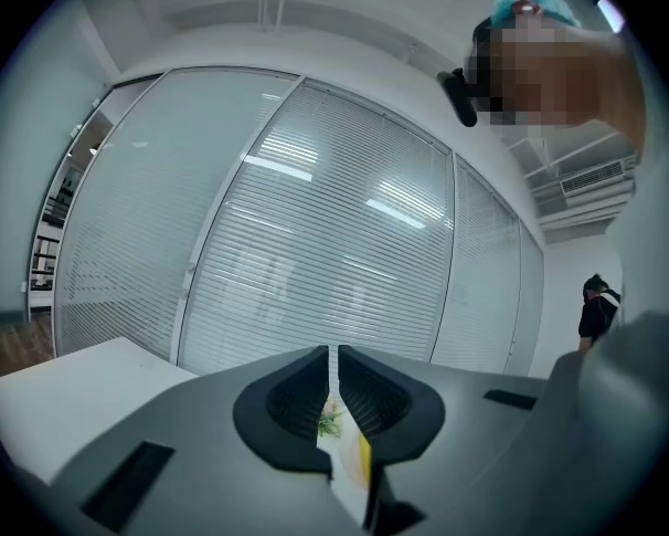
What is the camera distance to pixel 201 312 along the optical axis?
49.2 cm

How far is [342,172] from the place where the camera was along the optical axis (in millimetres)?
673

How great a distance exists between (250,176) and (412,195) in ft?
2.477

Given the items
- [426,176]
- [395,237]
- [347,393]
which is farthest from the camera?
[426,176]

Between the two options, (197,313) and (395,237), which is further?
(395,237)

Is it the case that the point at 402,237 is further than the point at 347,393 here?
Yes

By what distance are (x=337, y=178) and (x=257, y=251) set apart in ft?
1.457

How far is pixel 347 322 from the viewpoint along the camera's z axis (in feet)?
2.063

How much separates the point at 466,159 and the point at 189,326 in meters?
1.857

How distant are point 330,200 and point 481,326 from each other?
1188 mm

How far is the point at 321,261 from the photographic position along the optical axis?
2.036ft

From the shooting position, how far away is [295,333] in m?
0.576

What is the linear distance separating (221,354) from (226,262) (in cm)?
33.6

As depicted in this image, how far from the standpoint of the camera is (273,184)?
59.0 centimetres

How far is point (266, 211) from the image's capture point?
1.898ft

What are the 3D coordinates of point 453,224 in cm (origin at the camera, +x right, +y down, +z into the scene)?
(66.8, -24.4, 80.9)

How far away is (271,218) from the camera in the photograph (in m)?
0.582

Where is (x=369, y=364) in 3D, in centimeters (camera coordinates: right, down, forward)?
(1.7, 4.8, 7.5)

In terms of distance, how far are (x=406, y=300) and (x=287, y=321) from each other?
0.514m

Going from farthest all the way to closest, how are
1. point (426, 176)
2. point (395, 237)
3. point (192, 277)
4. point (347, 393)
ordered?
1. point (426, 176)
2. point (395, 237)
3. point (192, 277)
4. point (347, 393)

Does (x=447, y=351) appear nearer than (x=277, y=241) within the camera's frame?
No

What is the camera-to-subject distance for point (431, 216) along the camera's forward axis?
0.788 metres

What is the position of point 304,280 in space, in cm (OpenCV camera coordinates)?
(-11.0, 4.4, 59.8)
